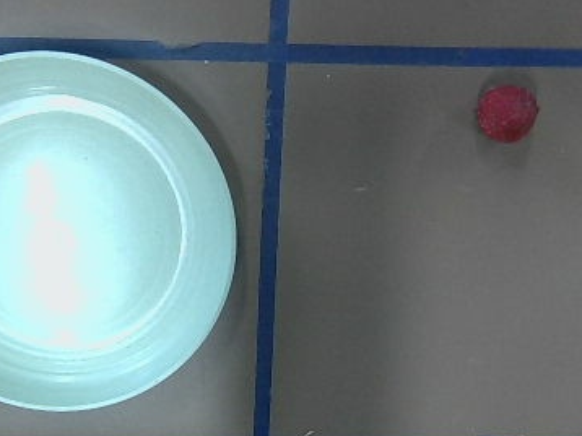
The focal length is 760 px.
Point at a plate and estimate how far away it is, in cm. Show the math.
Location: (49, 222)
Endpoints: (50, 52), (50, 409)
Apparent span = 409 - 52 = 357 px
True span: about 19.6 cm
Depth = focal length * true span / apparent span = 760 * 19.6 / 357 = 41.7 cm
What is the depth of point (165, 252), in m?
0.428
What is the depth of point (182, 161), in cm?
40.9
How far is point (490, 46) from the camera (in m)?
0.409
